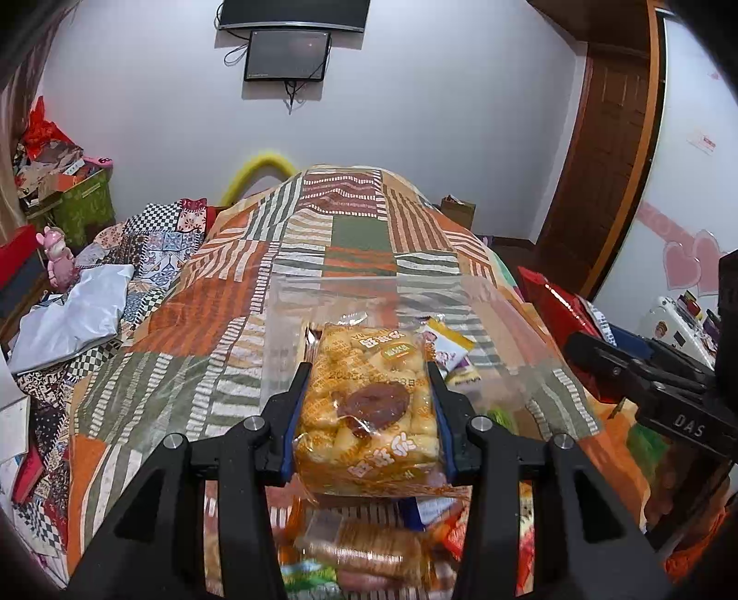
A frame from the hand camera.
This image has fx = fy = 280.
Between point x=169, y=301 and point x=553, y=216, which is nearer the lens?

point x=169, y=301

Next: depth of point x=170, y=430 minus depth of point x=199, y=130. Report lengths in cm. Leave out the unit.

-91.0

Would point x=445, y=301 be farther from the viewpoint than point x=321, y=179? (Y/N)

N

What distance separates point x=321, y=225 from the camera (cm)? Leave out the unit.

52.4

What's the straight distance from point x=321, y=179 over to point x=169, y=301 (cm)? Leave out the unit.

45.7

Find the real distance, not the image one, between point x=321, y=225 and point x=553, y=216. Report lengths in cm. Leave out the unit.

217.7

